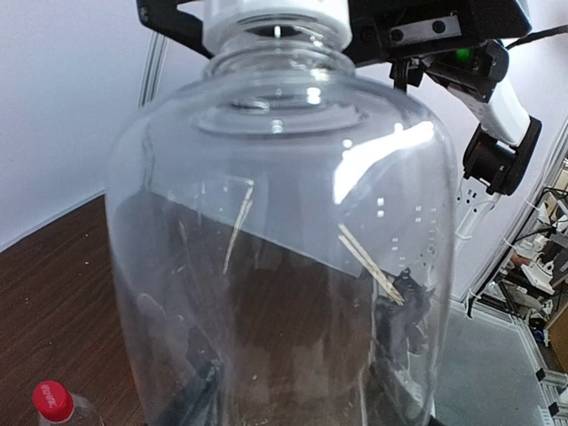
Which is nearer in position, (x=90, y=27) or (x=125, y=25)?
(x=90, y=27)

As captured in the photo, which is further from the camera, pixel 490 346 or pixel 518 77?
pixel 490 346

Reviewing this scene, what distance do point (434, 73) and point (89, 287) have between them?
559 mm

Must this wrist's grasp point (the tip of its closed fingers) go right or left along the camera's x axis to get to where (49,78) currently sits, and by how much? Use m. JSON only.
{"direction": "left", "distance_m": 0.456}

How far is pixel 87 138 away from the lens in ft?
1.827

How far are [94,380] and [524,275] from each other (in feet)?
4.623

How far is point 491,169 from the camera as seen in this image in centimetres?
37.1

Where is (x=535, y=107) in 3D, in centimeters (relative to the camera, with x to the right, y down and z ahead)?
(55.4, -25.9, 48.9)

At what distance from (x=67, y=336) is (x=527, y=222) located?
3.110 ft

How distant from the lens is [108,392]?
289mm

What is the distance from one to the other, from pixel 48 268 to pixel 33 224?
0.485ft

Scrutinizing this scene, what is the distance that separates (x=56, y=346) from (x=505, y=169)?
0.690m

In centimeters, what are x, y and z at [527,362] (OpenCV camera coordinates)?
(62.1, 37.0, 55.7)

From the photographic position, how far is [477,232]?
2.099ft

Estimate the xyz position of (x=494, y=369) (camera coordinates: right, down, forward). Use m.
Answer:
(0.462, 0.336, 0.515)

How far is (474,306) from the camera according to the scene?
722 mm

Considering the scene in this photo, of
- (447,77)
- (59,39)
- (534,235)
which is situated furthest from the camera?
(534,235)

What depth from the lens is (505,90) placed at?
9.92 inches

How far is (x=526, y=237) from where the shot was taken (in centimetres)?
58.9

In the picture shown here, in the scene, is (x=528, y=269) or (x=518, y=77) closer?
(x=518, y=77)

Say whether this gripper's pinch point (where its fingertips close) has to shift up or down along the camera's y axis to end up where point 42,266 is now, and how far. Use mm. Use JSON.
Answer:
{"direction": "down", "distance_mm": 27}

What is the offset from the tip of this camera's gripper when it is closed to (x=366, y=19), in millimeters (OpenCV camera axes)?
(31, -141, 15)

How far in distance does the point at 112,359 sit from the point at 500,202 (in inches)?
32.58

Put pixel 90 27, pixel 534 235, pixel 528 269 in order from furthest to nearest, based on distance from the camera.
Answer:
pixel 528 269, pixel 534 235, pixel 90 27

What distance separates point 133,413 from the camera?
0.281 metres

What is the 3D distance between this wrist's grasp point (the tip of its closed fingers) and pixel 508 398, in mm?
663

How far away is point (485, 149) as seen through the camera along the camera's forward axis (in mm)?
374
